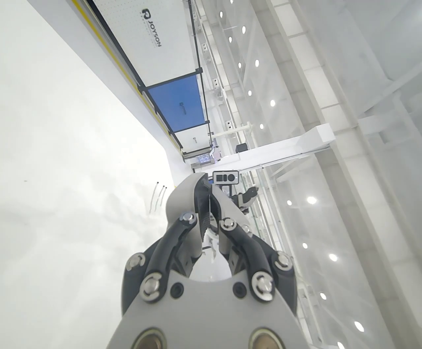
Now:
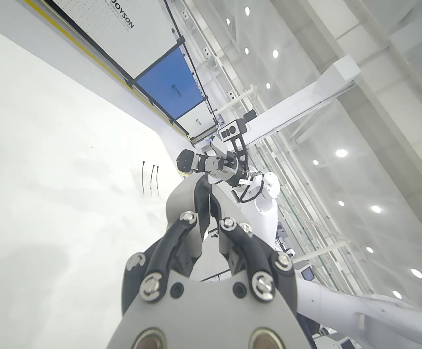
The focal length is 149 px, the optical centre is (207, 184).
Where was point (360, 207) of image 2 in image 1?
[320, 253]
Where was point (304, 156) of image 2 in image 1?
[281, 195]
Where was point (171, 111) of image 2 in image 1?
[172, 123]
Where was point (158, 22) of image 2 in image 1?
[184, 49]
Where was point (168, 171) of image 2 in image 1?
[169, 189]
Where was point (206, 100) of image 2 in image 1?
[207, 124]
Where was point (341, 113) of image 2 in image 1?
[316, 167]
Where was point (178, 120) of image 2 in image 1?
[176, 133]
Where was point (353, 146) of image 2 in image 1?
[321, 197]
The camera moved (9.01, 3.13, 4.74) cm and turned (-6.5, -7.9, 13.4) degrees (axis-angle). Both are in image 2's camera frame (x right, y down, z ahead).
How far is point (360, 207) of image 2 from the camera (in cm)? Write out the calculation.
Match in image 1: (320, 253)
Lens distortion: small
With the camera's turn undone = (320, 253) rotated by (6.5, 7.9, -13.4) degrees = (364, 209)
Parallax in x = 364 - 360 = 4 px, too small to triangulate
Depth by eye ≈ 316.2 cm
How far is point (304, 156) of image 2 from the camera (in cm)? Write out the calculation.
Match in image 1: (281, 195)
Lens distortion: small
With the camera's turn undone = (281, 195) rotated by (6.5, 7.9, -13.4) degrees = (308, 157)
Parallax in x = 308 - 304 = 4 px, too small to triangulate
Depth by eye ≈ 419.2 cm
